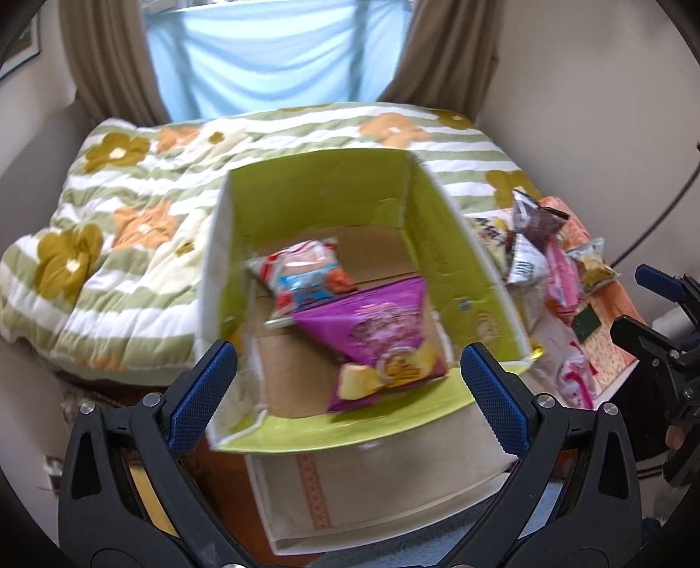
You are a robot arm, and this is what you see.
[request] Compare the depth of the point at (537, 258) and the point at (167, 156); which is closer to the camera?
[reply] point at (537, 258)
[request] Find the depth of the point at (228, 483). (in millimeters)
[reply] 670
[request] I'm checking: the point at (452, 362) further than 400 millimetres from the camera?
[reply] no
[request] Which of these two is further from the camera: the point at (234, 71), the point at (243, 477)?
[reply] point at (234, 71)
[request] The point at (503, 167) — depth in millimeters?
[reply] 890
